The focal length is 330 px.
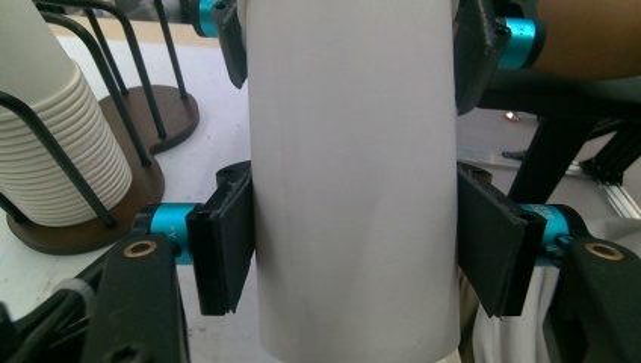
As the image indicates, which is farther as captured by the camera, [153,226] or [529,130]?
[529,130]

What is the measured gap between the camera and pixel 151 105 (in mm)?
281

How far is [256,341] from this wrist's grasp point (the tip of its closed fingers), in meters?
0.138

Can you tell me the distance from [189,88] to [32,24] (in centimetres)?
21.5

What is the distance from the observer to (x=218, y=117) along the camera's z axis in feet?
1.154

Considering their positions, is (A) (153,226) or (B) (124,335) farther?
(A) (153,226)

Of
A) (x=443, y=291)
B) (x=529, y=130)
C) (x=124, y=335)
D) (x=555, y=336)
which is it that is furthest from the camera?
(x=529, y=130)

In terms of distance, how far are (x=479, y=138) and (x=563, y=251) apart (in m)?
1.556

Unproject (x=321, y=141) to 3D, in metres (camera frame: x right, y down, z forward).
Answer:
(0.000, -0.009, 0.074)

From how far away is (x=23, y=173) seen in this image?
0.643 ft

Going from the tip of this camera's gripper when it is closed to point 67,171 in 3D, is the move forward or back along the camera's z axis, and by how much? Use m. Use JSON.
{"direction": "forward", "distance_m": 0.076}

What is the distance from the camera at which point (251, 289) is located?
22.5 centimetres

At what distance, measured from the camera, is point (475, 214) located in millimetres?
83

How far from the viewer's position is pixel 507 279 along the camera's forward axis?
0.071 m

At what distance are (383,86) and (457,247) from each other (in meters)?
0.050

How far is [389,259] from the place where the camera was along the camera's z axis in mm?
80

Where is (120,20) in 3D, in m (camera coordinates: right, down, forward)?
(-0.140, -0.113, 0.228)

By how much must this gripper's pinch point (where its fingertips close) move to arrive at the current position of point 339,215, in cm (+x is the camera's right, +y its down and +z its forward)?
(-0.5, 0.0, -3.7)

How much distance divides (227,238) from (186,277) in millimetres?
167

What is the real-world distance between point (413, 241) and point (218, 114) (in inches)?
12.55

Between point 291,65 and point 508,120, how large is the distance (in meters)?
1.796

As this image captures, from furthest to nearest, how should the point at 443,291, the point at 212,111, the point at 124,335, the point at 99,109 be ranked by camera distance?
the point at 212,111
the point at 99,109
the point at 443,291
the point at 124,335

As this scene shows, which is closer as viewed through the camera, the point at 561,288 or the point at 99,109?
the point at 561,288

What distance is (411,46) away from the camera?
0.073 m

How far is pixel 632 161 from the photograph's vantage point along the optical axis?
1154mm

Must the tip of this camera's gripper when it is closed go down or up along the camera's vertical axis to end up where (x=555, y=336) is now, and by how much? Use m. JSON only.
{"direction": "down", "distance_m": 0.024}

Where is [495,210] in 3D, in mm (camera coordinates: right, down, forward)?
(40, 7, 75)
